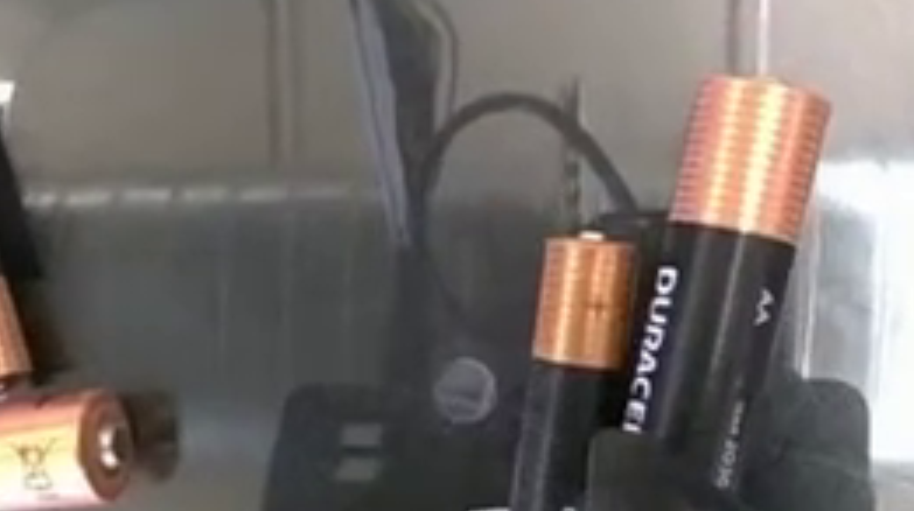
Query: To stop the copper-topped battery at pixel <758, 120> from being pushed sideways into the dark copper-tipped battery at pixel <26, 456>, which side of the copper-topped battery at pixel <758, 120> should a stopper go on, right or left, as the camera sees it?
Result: left
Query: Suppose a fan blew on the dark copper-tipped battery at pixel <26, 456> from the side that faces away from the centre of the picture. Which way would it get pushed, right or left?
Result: right
